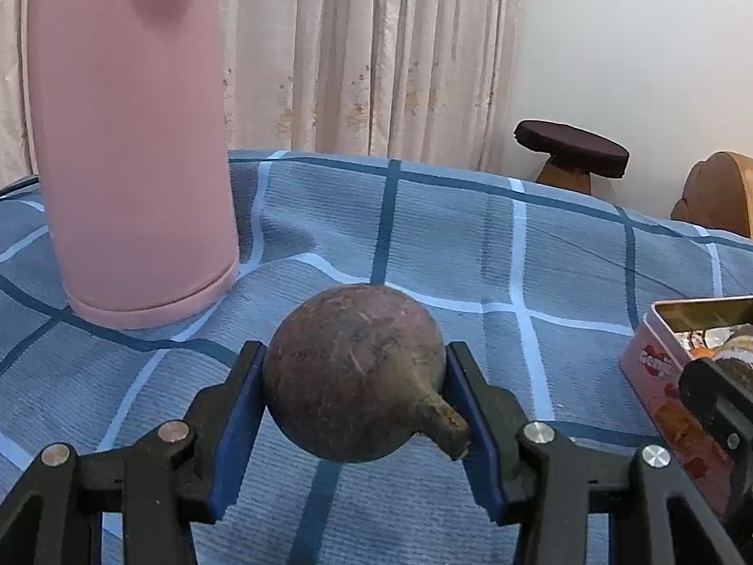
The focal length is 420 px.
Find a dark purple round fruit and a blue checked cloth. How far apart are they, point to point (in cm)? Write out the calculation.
Dark purple round fruit: pixel (353, 371), depth ≈ 9.0 cm
Blue checked cloth: pixel (379, 558), depth ≈ 12.9 cm
Difference across the image ≈ 9.5 cm
Depth difference = 12.9 − 9.0 = 3.9 cm
Total distance = √(difference across the image² + depth difference²) = √(9.5² + 3.9²) = 10.3 cm
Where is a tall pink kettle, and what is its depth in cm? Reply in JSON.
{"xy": [124, 14], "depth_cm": 16.0}
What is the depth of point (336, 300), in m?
0.10
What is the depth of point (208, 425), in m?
0.08
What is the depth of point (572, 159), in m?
1.79
